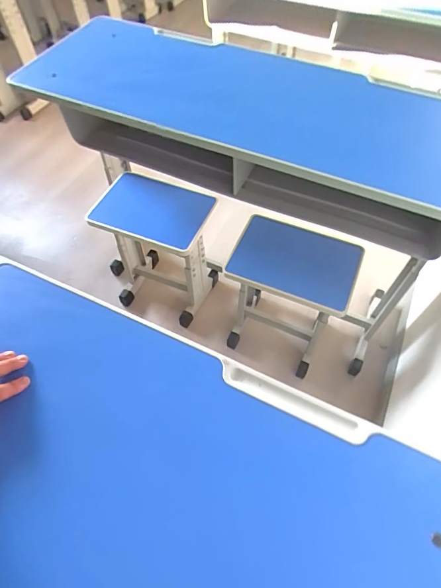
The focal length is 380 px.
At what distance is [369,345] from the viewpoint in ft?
4.333

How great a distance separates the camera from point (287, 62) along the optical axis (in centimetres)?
83.9

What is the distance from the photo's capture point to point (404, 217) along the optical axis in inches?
30.69

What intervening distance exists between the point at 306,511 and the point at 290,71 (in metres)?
0.874

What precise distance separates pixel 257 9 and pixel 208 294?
35.82 inches

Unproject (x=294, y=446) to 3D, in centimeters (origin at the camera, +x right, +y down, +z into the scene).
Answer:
(9.5, 19.6, 48.1)

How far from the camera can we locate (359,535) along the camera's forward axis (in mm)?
429

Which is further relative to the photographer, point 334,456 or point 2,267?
point 2,267

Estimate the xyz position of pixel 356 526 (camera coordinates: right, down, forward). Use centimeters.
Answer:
(15.7, 26.8, 43.3)

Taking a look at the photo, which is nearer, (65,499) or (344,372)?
(65,499)

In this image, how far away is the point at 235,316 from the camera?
4.385ft

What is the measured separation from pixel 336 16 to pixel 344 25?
8.7 cm

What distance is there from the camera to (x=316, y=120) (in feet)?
3.258

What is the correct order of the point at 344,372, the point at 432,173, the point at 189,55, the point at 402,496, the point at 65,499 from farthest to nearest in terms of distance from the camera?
the point at 344,372 → the point at 432,173 → the point at 189,55 → the point at 65,499 → the point at 402,496

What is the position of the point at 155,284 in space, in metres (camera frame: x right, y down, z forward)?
(-0.247, -0.037, 1.437)

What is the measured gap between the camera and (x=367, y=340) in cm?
128.1

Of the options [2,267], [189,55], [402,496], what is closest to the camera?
[402,496]

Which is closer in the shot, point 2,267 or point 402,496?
point 402,496

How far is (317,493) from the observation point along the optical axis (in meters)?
0.460

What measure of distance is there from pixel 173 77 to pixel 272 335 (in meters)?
0.841

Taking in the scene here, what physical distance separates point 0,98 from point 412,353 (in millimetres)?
2345

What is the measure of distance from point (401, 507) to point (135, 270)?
1.188m

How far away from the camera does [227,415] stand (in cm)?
50.3
